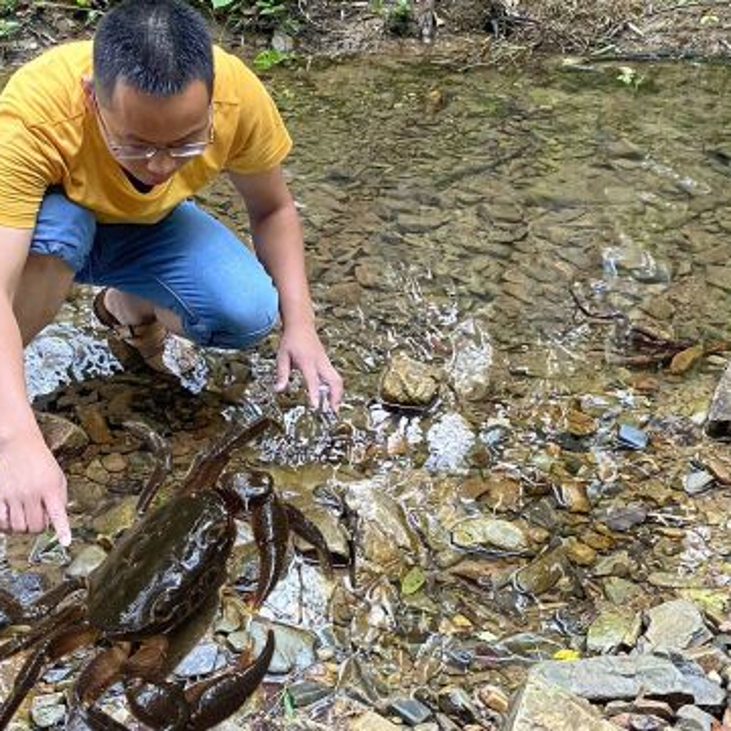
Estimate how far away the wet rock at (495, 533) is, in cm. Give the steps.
Endpoints: (450, 532), (529, 540)
Actual size ≈ 20.8 cm
Size in pixels = sqrt((529 - 450)^2 + (540 - 532)^2) = 79 px
Focal length ≈ 1070 px
Distance = focal length * actual size / size in pixels = 1070 * 20.8 / 79 = 281.7 cm
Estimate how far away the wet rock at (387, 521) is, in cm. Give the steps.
Endpoints: (370, 479), (395, 575)
Actual size ≈ 25.9 cm
Size in pixels = sqrt((395 - 370)^2 + (575 - 479)^2) = 99 px
Distance = focal length * actual size / size in pixels = 1070 * 25.9 / 99 = 279.9 cm
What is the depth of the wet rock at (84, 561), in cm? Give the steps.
Endpoints: (70, 576), (101, 547)
Actual size ≈ 11.2 cm
Size in pixels = sqrt((101 - 70)^2 + (576 - 547)^2) = 42 px
Distance = focal length * actual size / size in pixels = 1070 * 11.2 / 42 = 285.3 cm
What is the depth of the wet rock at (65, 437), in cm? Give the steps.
Endpoints: (36, 413), (86, 447)
Actual size ≈ 17.8 cm
Size in pixels = sqrt((86 - 36)^2 + (447 - 413)^2) = 60 px
Distance = focal length * actual size / size in pixels = 1070 * 17.8 / 60 = 317.4 cm
